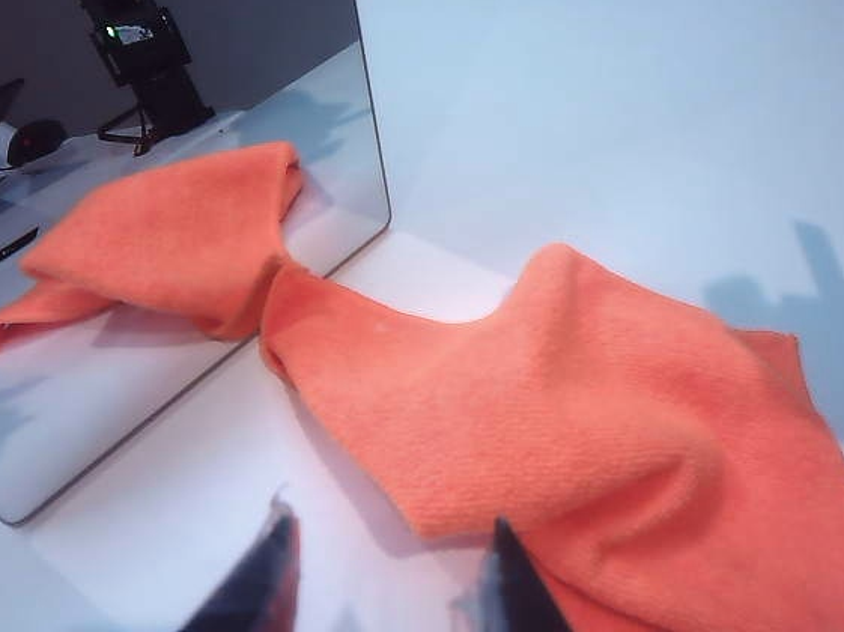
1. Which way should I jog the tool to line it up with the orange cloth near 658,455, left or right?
Right
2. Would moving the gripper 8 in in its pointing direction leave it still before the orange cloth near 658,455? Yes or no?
No
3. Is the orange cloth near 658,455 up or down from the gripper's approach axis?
Down
